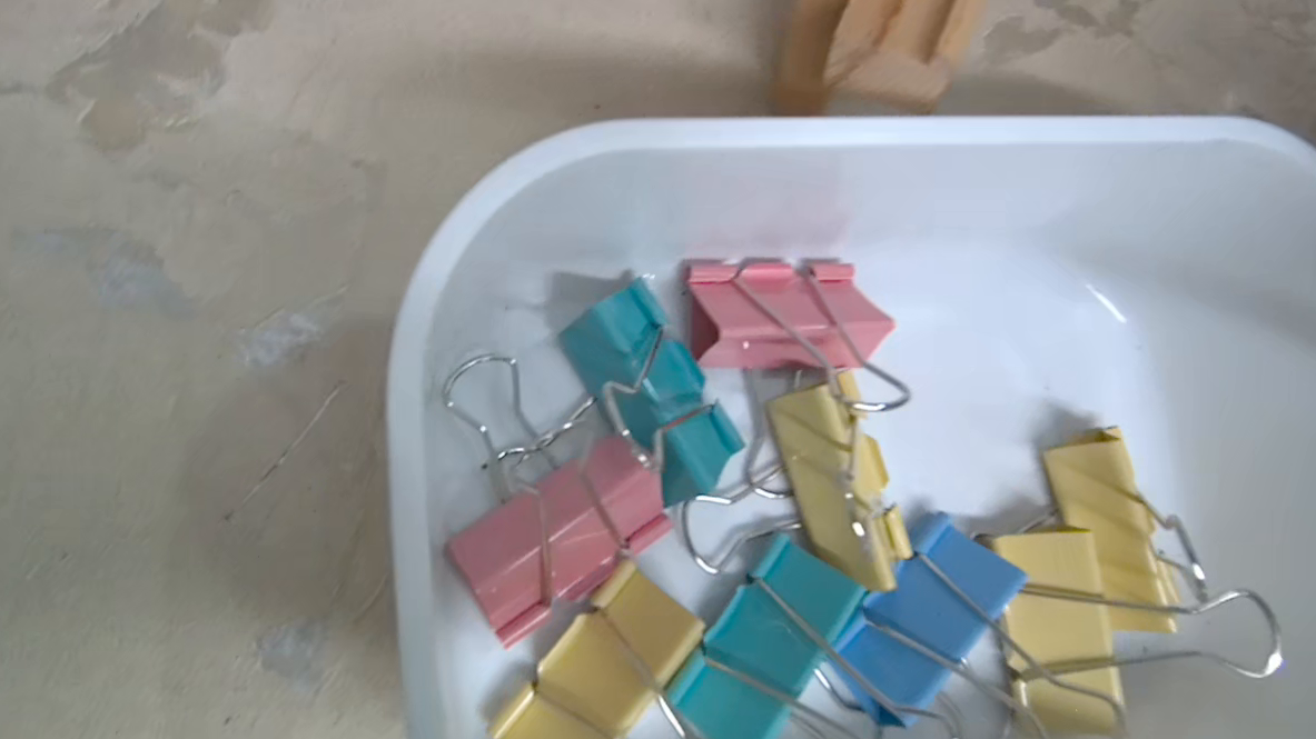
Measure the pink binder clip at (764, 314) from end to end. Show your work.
True size ≈ 5.1 cm
Opposite edges: (692, 314), (884, 314)
Size in the image = 884 - 692 = 192 px
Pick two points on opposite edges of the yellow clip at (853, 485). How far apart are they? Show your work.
True size ≈ 2.6 cm
Opposite edges: (797, 504), (887, 474)
Size in the image = √((887 - 797)² + (504 - 474)²) = 95 px
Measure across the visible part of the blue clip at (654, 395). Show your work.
True size ≈ 5.0 cm
Opposite edges: (595, 304), (715, 487)
Size in the image = √((715 - 595)² + (487 - 304)²) = 219 px
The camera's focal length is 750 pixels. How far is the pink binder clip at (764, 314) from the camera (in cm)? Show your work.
Distance from the camera = focal length × true size / size in the image = 750 × 5.1 / 192 = 19.9 cm
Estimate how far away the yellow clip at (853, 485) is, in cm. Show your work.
Distance from the camera = focal length × true size / size in the image = 750 × 2.6 / 95 = 20.5 cm
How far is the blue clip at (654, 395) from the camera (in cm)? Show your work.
Distance from the camera = focal length × true size / size in the image = 750 × 5.0 / 219 = 17.1 cm
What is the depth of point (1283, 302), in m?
0.204
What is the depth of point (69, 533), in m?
0.164
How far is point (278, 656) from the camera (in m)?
0.171
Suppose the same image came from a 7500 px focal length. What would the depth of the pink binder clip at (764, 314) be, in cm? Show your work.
Distance from the camera = focal length × true size / size in the image = 7500 × 5.1 / 192 = 199.2 cm
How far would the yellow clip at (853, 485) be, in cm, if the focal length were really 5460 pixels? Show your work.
Distance from the camera = focal length × true size / size in the image = 5460 × 2.6 / 95 = 149.4 cm
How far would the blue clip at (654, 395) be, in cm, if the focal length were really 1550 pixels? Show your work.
Distance from the camera = focal length × true size / size in the image = 1550 × 5.0 / 219 = 35.4 cm
